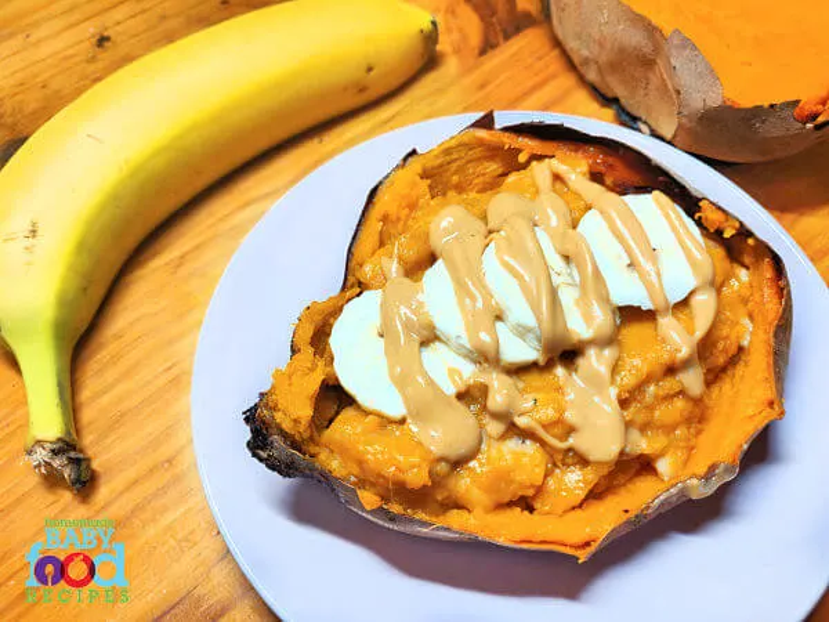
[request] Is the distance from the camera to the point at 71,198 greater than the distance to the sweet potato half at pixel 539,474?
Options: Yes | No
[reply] Yes
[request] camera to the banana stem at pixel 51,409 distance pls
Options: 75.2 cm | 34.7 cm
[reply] 34.7 cm
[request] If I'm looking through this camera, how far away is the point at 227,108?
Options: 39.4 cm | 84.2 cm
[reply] 39.4 cm
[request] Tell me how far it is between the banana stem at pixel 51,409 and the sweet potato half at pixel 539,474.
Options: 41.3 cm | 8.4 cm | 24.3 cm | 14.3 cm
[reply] 14.3 cm
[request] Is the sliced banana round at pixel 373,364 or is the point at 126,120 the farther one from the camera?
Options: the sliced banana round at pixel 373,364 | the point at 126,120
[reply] the point at 126,120
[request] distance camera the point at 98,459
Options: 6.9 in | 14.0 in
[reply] 14.0 in
